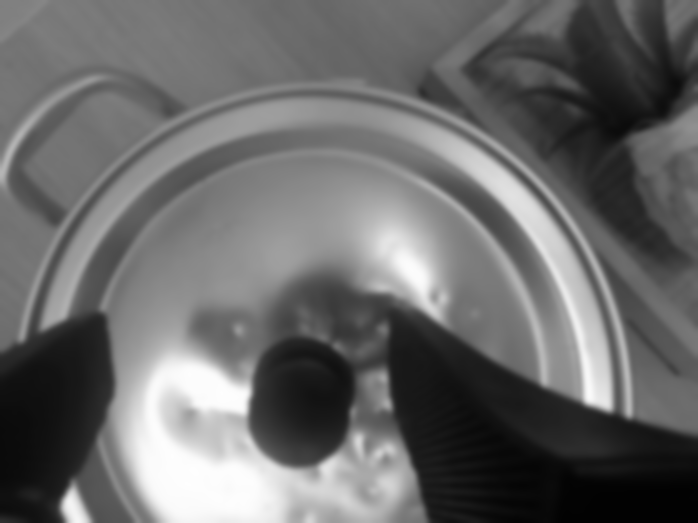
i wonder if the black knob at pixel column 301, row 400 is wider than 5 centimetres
no

